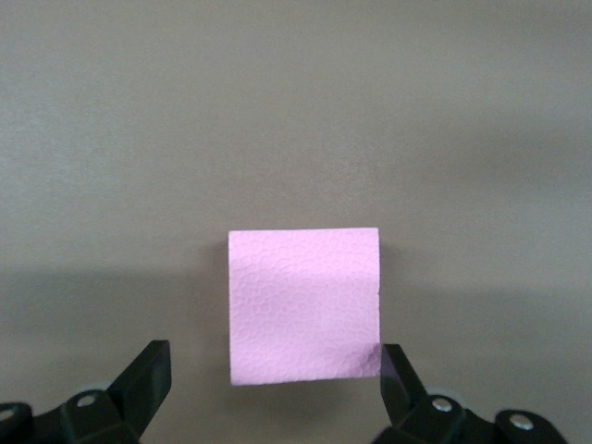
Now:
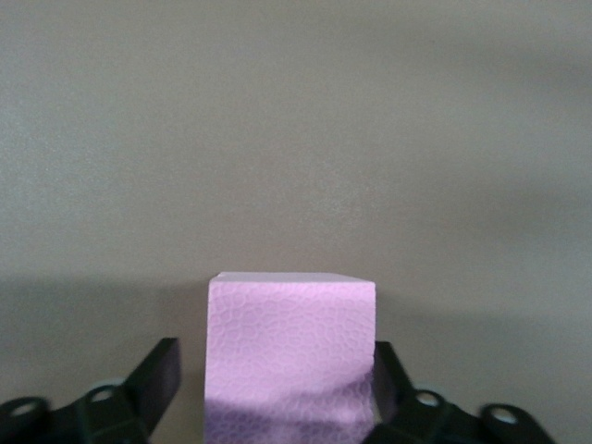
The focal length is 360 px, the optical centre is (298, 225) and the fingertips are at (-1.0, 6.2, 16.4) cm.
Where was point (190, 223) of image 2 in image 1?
[208, 188]
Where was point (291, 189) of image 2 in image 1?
[301, 152]
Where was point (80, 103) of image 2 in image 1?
[102, 81]
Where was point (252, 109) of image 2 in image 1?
[261, 78]
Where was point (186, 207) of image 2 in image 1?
[204, 174]
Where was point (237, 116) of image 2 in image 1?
[247, 85]
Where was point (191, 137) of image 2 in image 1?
[206, 108]
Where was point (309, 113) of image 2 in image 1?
[315, 78]
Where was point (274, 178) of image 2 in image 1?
[284, 143]
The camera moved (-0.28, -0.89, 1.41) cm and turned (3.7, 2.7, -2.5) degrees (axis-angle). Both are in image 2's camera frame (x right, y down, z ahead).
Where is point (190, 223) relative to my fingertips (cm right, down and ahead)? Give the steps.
Match in image 1: (208, 188)
Lens distortion: small
Corrected for the turn = (208, 188) rotated by (-3.7, -2.7, 2.5) degrees = (191, 207)
Shift in y = 207 - 223 = -16 px
Pixels from centre = 207 - 225 = -18 px
Depth = (focal length * move down - pixels from centre * move ahead) / shift = (360 * (-0.89) - (-18) * 1.41) / (-16) = (-320.4 - (-25.38)) / (-16) = -295.02 / (-16) = 18.4 cm
Right of the camera = (x - centre x) * depth / focal length = (190 - 298) * 18.4 / 360 = -5.5 cm
Down from the camera = (y - centre y) * depth / focal length = (223 - 225) * 18.4 / 360 = -0.1 cm
From the fingertips = (right, down, depth) - fingertips = (-5.5, -0.1, 18.4) - (-1.0, 6.2, 16.4) = (-4.5, -6.3, 2.0) cm
Between the fingers? no
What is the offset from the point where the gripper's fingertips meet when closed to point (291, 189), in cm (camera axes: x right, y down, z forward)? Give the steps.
Match in image 1: (301, 152)
Lens distortion: small
Corrected for the turn = (301, 152) rotated by (-3.7, -2.7, 2.5) degrees = (287, 176)
Shift in y = 176 - 189 = -13 px
Pixels from centre = 176 - 225 = -49 px
Depth = (focal length * move down - pixels from centre * move ahead) / shift = (360 * (-0.89) - (-49) * 1.41) / (-13) = (-320.4 - (-69.09)) / (-13) = -251.31 / (-13) = 19.3 cm
Right of the camera = (x - centre x) * depth / focal length = (291 - 298) * 19.3 / 360 = -0.4 cm
Down from the camera = (y - centre y) * depth / focal length = (189 - 225) * 19.3 / 360 = -1.9 cm
From the fingertips = (right, down, depth) - fingertips = (-0.4, -1.9, 19.3) - (-1.0, 6.2, 16.4) = (0.6, -8.1, 2.9) cm
Between the fingers? no
